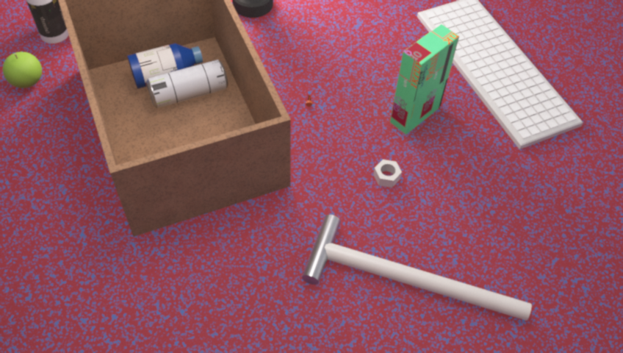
### Which is nearer in depth, the hammer at (402, 273) or the bottle at (161, 62)?
the hammer

### Which is nearer in depth, the can at (186, 84) or point (490, 13)?
the can at (186, 84)

### Which is nearer in depth, the box at (423, 78) or point (278, 17)?
the box at (423, 78)

